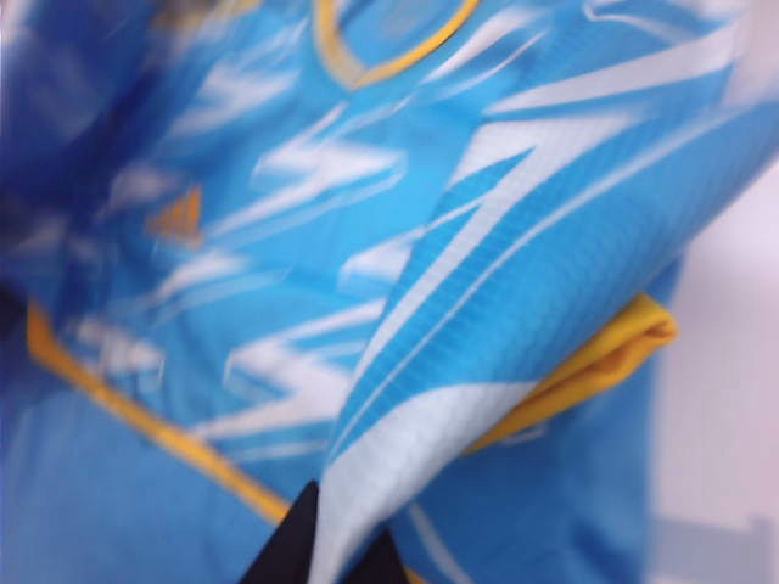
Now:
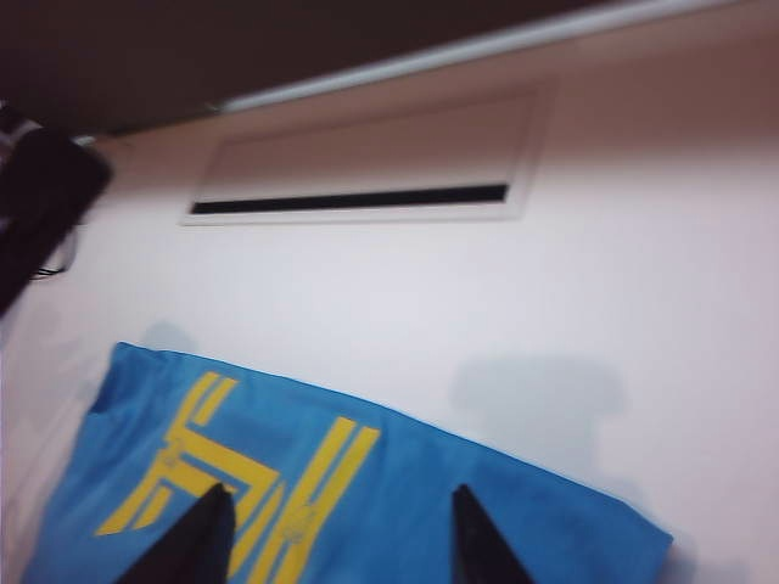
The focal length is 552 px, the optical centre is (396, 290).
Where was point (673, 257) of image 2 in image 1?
out of view
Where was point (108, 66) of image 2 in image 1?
out of view
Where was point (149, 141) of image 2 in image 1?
out of view
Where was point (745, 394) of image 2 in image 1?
out of view
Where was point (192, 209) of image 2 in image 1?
out of view
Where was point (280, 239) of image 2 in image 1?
out of view
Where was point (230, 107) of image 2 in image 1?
out of view
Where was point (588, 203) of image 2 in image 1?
out of view
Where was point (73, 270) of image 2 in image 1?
out of view
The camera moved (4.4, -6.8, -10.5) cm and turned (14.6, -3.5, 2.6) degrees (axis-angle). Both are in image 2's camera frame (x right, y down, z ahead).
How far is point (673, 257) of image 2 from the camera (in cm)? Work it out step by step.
Match in image 1: out of view, so can't triangulate
Estimated depth: about 29.7 cm
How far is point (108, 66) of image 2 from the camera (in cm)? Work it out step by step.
Match in image 1: out of view, so can't triangulate
Estimated depth: about 58.8 cm
